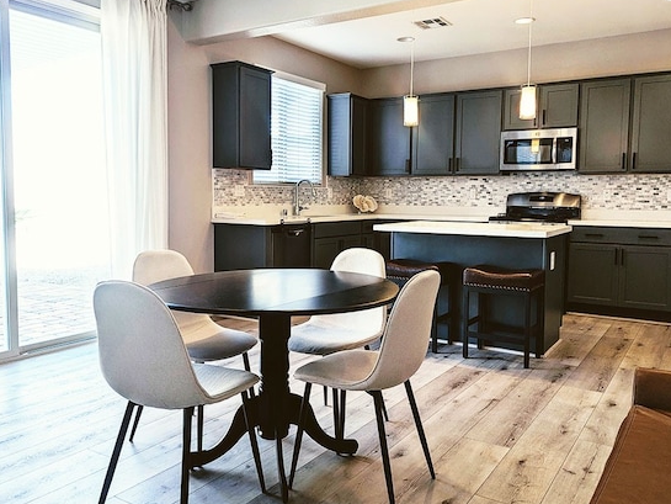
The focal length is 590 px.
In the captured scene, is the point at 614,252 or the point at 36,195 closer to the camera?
the point at 36,195

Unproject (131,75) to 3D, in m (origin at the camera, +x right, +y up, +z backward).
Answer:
(-1.50, 1.29, -4.30)

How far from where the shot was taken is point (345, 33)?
18.6 feet

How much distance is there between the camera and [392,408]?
310 cm

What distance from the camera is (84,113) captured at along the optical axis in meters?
4.28

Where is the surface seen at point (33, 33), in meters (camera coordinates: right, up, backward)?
(-2.03, 1.47, -3.94)

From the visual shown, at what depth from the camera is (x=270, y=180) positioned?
5961 mm

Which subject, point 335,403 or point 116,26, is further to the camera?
point 116,26

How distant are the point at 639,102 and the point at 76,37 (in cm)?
481

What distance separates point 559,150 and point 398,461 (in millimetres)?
4269

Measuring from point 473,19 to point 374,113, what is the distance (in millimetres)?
2016

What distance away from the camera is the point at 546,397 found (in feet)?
10.8

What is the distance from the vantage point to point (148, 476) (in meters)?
2.35

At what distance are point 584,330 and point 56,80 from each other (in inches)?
178

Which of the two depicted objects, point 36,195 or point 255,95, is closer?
point 36,195

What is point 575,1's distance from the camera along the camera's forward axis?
4665mm

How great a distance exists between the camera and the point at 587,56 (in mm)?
5854

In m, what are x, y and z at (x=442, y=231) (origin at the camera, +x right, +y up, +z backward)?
(0.77, 0.15, -4.21)

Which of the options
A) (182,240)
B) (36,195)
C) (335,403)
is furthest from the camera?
(182,240)

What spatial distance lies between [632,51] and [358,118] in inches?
114

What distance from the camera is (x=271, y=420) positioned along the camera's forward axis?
2508mm

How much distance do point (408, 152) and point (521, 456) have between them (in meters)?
4.69

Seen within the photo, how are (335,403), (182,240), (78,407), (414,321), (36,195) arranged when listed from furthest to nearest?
(182,240) > (36,195) > (78,407) > (335,403) > (414,321)
